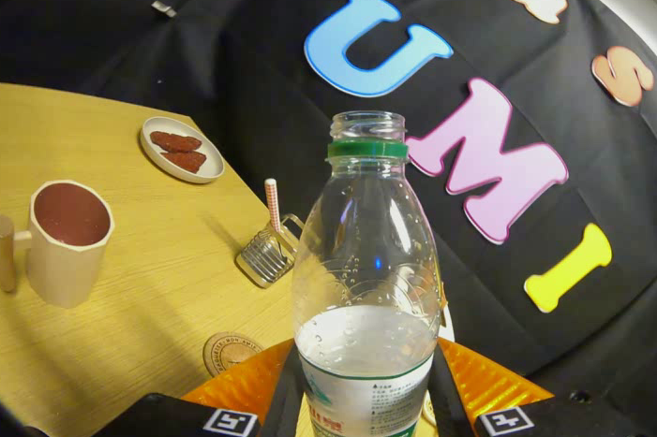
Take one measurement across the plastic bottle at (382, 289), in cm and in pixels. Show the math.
True size ≈ 5.4 cm
Edges: (293, 292), (440, 288)
Size in pixels = √((440 − 293)² + (292 − 288)²) = 147 px
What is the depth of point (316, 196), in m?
0.719
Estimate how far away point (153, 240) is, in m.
0.347
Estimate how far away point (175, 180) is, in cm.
49.2
